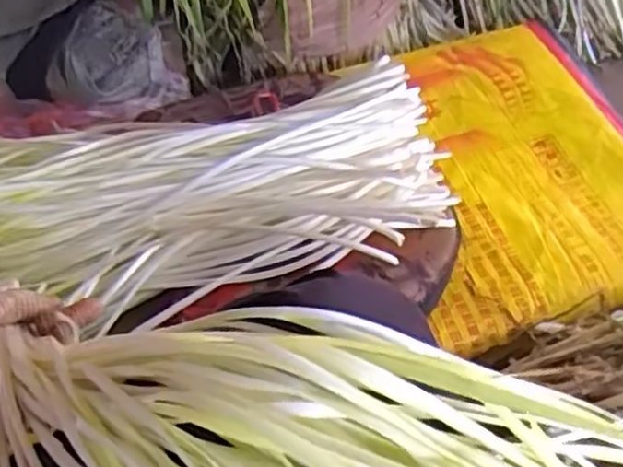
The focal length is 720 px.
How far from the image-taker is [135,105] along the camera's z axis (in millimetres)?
700

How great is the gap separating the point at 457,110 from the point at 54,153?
395 mm

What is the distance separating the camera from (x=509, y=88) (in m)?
0.748

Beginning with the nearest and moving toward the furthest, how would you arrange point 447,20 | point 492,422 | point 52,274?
1. point 492,422
2. point 52,274
3. point 447,20

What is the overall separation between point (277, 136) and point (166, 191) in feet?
0.318

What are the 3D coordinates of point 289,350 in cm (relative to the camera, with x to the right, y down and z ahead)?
(-0.9, 4.4, 27.3)

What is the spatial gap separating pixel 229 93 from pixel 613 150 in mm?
367

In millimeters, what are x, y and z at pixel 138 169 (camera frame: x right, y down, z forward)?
(-137, -50, 565)

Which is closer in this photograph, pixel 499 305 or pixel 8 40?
pixel 499 305

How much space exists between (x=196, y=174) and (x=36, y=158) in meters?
0.135

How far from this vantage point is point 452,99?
0.749m

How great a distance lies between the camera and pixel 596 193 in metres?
0.657

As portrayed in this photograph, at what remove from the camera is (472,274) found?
1.972 feet

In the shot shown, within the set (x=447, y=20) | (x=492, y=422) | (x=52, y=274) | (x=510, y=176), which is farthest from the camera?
(x=447, y=20)

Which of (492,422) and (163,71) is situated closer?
(492,422)

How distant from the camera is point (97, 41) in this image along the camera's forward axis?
2.301ft

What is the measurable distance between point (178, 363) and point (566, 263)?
412 millimetres

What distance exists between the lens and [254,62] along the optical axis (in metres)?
0.823

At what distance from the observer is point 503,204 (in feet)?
2.095

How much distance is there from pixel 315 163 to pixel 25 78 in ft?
1.067

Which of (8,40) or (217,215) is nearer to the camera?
(217,215)

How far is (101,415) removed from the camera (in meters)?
0.298

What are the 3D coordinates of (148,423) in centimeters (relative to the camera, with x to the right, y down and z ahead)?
(-6.5, 7.5, 28.6)
